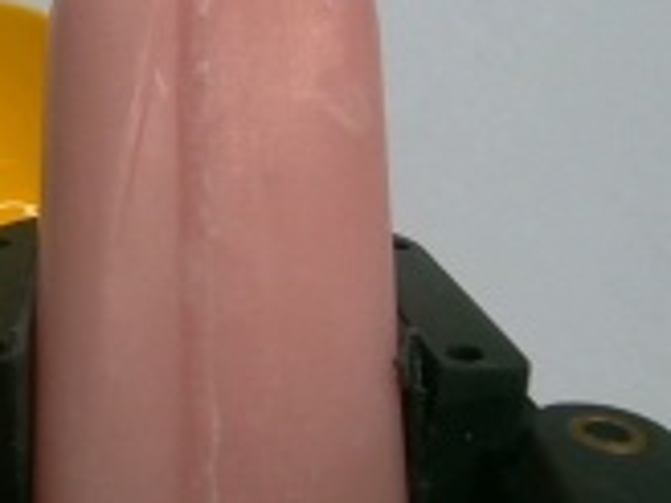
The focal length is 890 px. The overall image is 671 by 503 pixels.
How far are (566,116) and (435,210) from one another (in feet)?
0.16

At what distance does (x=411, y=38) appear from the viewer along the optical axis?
0.25 metres

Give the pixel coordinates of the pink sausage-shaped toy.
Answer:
[210,378]

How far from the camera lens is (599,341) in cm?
22.5

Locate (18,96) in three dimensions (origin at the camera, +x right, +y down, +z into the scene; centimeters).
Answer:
(-6.0, -3.0, 16.3)

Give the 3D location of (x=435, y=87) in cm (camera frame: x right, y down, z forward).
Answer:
(2.4, -4.2, 24.3)

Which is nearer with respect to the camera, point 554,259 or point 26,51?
point 26,51

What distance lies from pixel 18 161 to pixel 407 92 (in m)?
0.11

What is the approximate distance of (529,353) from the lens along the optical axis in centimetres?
21.8

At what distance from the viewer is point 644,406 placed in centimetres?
22.1

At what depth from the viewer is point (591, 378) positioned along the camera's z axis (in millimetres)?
220

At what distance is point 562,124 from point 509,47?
0.03m

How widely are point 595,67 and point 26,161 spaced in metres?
0.16

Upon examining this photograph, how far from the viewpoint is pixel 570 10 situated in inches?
10.56

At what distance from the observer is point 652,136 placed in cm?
25.7

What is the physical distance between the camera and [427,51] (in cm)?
24.8
